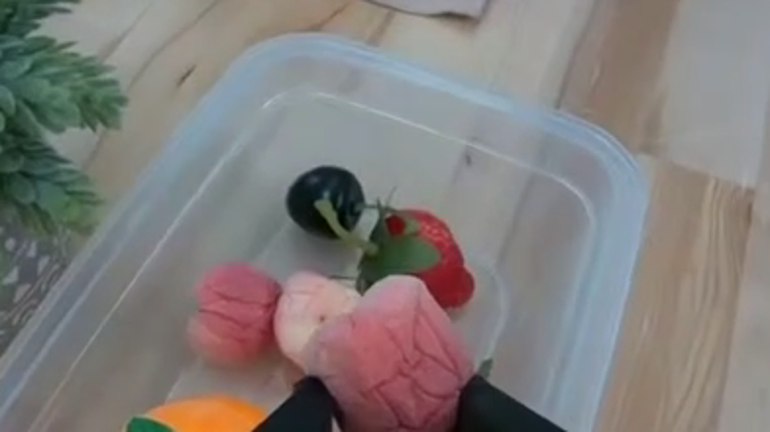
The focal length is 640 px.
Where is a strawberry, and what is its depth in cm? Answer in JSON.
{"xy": [413, 248], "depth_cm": 18.2}
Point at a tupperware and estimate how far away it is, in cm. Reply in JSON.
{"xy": [531, 181], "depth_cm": 23.5}
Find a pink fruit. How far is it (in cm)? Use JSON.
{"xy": [387, 356], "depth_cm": 10.0}
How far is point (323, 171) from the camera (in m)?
0.207
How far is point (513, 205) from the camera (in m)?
0.230
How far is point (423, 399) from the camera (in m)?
0.098
